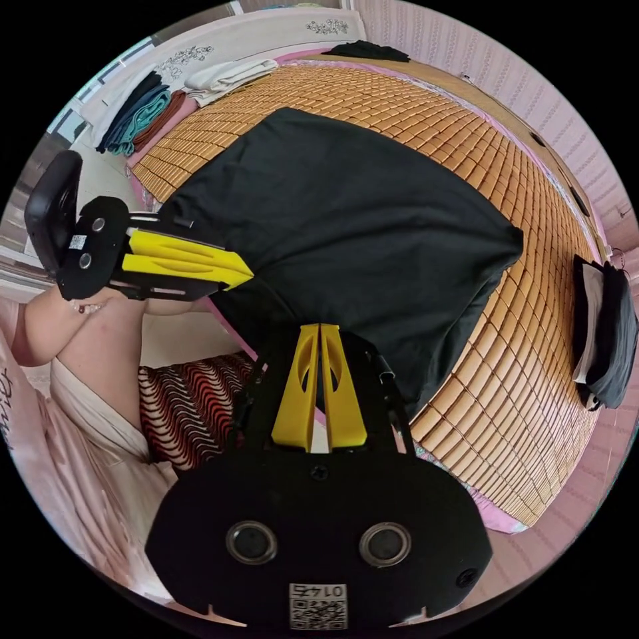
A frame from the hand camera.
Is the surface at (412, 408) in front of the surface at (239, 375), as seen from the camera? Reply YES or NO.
YES
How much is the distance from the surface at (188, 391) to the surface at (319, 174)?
0.396m
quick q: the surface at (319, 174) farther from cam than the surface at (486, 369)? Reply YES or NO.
YES
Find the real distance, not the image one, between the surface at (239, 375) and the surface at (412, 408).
0.380m
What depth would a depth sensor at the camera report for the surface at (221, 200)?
0.192m
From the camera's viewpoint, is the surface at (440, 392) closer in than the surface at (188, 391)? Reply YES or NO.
YES
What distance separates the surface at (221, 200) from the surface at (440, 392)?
0.346m
